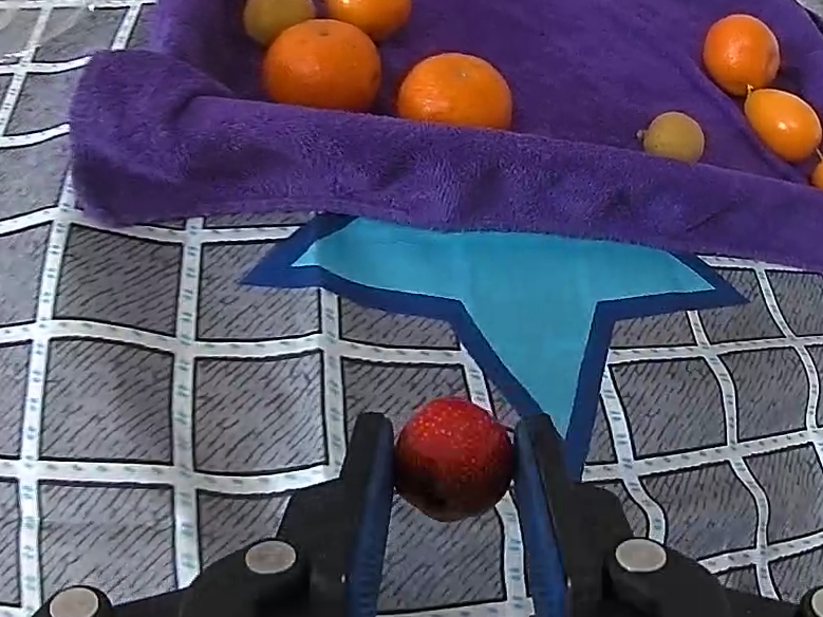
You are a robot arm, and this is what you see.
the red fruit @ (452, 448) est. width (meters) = 0.021
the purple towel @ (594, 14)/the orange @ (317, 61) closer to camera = orange
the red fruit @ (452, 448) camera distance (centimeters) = 11.0
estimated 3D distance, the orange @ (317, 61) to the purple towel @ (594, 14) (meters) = 0.176
